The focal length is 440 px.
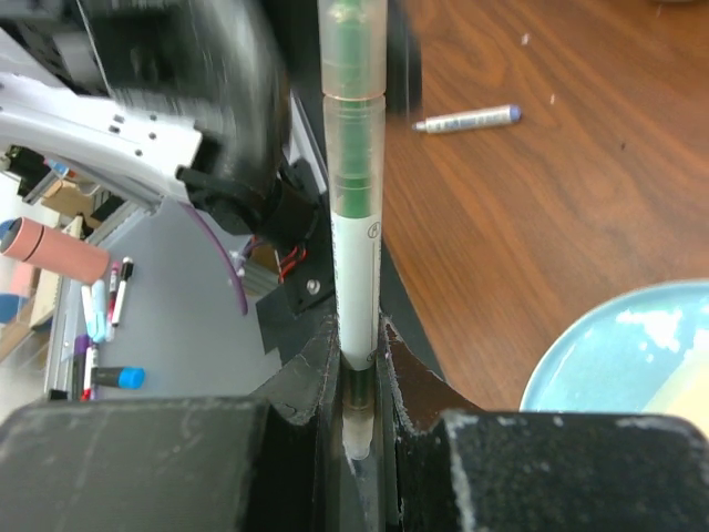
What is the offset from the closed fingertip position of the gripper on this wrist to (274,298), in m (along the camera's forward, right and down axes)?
(0.321, -0.095, 0.010)

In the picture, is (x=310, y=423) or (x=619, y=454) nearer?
(x=619, y=454)

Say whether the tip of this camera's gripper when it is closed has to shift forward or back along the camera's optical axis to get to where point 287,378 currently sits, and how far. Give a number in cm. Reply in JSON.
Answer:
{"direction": "back", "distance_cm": 5.8}

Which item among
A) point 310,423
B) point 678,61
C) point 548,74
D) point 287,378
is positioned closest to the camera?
point 310,423

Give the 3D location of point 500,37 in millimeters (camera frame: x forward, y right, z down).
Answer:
(442, 140, -241)

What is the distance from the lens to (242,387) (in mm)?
450

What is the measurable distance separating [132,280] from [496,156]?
1.842 ft

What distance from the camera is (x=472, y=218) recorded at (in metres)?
0.38

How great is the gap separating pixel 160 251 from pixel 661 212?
62.3 cm

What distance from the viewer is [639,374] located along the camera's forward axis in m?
0.26

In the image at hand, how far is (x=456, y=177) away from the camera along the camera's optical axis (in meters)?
0.41

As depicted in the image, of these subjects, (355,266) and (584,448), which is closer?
(584,448)

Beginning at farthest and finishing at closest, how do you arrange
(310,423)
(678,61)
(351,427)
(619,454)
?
(678,61)
(351,427)
(310,423)
(619,454)

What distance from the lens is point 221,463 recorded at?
3.4 centimetres

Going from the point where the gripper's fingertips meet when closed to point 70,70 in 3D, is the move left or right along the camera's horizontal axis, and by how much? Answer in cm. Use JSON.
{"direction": "left", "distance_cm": 15.5}

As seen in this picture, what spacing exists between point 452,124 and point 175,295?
41.4 centimetres

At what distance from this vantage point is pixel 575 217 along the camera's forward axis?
0.33 m

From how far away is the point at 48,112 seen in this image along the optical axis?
0.35 metres

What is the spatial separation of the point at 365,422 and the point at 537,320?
22.9 cm

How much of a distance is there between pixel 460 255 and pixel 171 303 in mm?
404

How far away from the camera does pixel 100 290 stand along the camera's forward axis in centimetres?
69.2

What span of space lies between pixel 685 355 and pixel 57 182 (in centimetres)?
146.3

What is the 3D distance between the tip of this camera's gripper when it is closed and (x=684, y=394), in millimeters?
216

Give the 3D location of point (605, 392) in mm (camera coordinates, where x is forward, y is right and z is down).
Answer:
(269, 151, 75)

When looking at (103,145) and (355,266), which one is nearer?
(355,266)

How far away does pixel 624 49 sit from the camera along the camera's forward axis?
0.36m

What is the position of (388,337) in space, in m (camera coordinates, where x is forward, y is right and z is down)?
(0.121, 0.007, 0.018)
